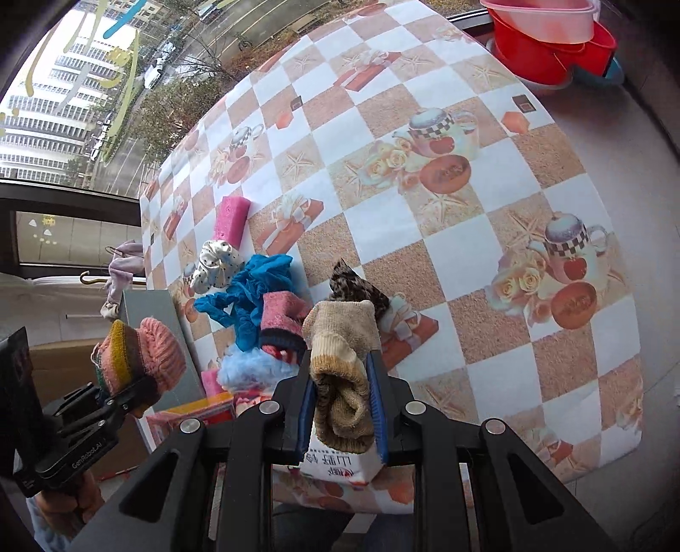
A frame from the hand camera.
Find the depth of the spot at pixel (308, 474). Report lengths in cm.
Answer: The spot at pixel (308, 474) sits about 21.4 centimetres away.
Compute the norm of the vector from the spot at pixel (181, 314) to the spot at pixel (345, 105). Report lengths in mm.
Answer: They're about 436 millimetres apart.
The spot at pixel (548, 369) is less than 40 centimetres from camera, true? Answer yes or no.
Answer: yes
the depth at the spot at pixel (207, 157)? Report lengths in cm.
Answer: About 39.5 centimetres.
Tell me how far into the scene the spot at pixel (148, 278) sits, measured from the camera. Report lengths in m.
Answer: I'd say 0.496 metres.
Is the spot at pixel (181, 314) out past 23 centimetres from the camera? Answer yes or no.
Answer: yes
